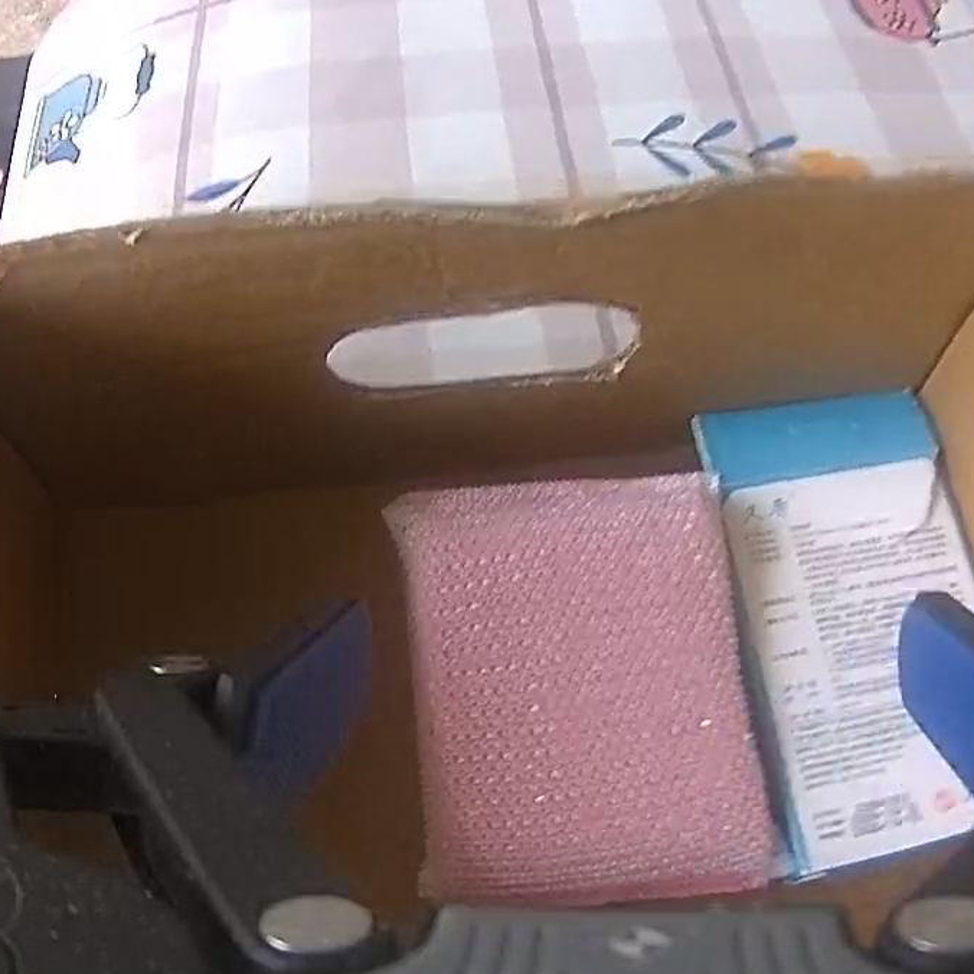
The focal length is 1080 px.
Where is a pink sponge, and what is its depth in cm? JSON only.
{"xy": [590, 765], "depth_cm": 24.0}
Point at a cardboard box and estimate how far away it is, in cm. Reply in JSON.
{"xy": [85, 454], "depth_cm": 25.9}
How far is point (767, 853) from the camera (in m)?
0.24
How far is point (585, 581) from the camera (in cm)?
26.3
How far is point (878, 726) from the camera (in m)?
0.26
